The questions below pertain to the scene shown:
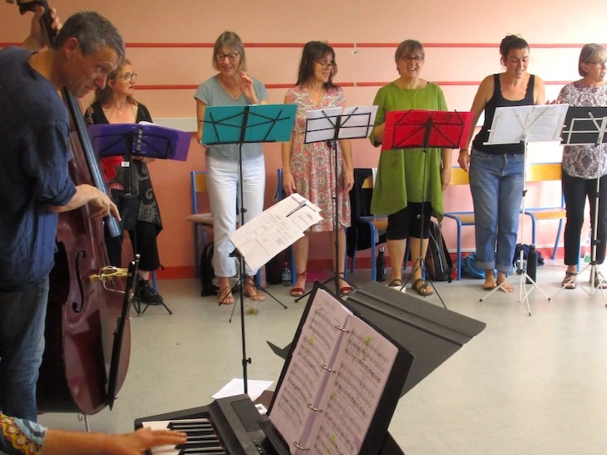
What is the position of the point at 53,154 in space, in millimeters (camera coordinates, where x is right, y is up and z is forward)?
(-686, 200, 1981)

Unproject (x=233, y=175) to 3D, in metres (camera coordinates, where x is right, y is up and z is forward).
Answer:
(-0.43, 0.32, 4.39)

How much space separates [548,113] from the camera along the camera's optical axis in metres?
3.90

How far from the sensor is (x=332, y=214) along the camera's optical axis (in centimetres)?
456

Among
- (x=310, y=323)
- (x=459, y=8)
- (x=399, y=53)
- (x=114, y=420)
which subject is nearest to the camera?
(x=310, y=323)

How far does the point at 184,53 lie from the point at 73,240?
2.92m

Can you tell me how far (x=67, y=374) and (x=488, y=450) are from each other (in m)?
1.50

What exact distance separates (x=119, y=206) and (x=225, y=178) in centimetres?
67

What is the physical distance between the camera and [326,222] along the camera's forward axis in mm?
4550

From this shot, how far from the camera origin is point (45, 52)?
2.08 m

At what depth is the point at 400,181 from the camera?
4.43 meters

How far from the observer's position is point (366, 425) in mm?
1052

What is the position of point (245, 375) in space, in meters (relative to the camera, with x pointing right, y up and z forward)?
(-0.17, -0.44, 2.11)

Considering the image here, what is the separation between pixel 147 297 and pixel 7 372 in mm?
2353

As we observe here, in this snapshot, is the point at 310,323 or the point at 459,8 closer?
the point at 310,323

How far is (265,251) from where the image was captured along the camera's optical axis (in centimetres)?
219

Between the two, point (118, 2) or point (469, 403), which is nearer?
point (469, 403)

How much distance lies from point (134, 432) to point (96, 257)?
109 centimetres

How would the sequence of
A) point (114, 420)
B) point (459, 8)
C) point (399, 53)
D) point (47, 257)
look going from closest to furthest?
1. point (47, 257)
2. point (114, 420)
3. point (399, 53)
4. point (459, 8)

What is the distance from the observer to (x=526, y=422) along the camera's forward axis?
2739 millimetres

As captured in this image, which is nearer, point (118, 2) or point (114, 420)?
point (114, 420)

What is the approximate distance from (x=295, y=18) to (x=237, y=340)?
96.1 inches

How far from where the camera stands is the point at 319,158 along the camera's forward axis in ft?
14.6
